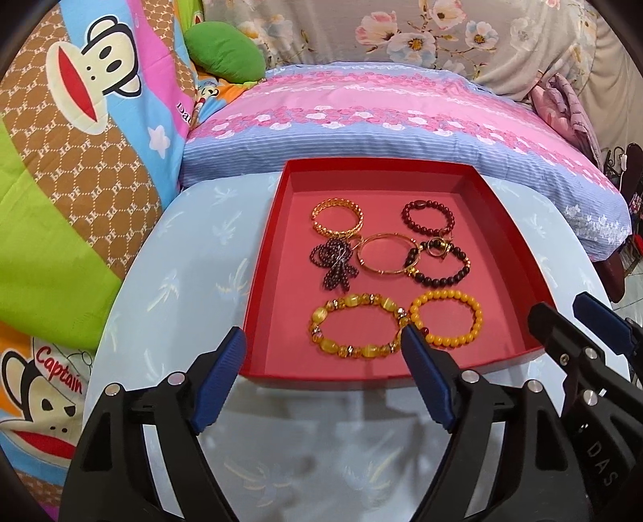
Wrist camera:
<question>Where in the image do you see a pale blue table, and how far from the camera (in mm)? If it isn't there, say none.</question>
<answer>193,249, 262 mm</answer>
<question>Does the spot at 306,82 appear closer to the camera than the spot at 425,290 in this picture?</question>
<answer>No.</answer>
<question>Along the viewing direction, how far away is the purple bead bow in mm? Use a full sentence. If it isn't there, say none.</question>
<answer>The camera depth at the purple bead bow is 230 mm.</answer>
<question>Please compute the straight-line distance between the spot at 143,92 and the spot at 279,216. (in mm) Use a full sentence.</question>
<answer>Going straight from the spot at 143,92 to the spot at 279,216 covers 336 mm.</answer>
